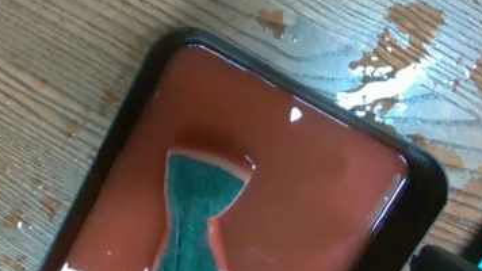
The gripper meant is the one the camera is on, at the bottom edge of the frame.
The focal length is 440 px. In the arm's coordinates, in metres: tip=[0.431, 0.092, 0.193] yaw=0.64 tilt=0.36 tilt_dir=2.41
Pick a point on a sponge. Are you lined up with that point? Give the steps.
Sponge: pixel (206, 178)
Spot straight below the gripper: (219, 132)
Offset right in the image ≈ -0.007 m
Offset up in the image ≈ -0.025 m
Image right, in the arm's axes = (cos(yaw), sin(yaw)) = (cos(0.64), sin(0.64)) = (0.802, 0.597)
Image up, in the arm's axes = (-sin(yaw), cos(yaw)) = (-0.597, 0.802)
Move = offset right × image right + offset up × image up = -0.007 × (0.802, 0.597) + (-0.025) × (-0.597, 0.802) = (0.009, -0.024) m
Goal = tip + move = (0.431, 0.092) + (0.009, -0.024) = (0.440, 0.068) m
Distance to move = √(0.009² + (-0.024)²) = 0.026 m
Lined up (within 0.02 m)? 0.026 ≥ 0.02, so no
